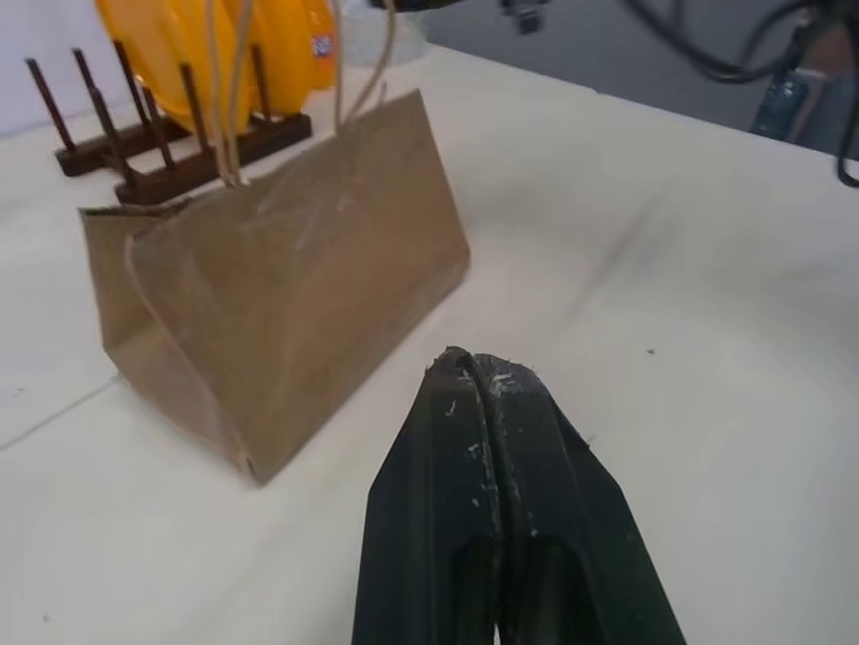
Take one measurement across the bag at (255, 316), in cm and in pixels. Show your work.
Real span ≈ 21.9 cm
Edges: (116, 366), (466, 242)
Apparent span = √((466 − 116)² + (366 − 242)²) = 371 px
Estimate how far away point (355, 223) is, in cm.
28.1
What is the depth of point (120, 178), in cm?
46.2
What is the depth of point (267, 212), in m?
0.24
